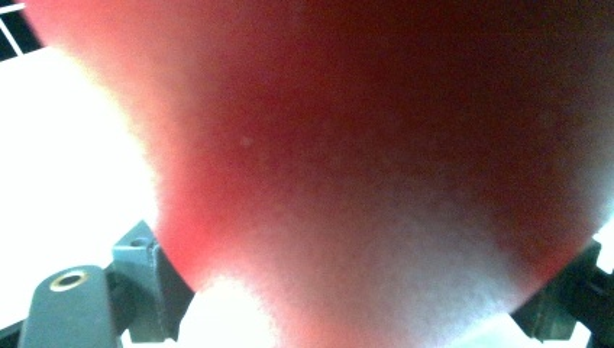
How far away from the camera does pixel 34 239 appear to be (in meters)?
0.180

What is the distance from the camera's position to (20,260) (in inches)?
6.68

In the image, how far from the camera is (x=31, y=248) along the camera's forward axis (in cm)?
17.5
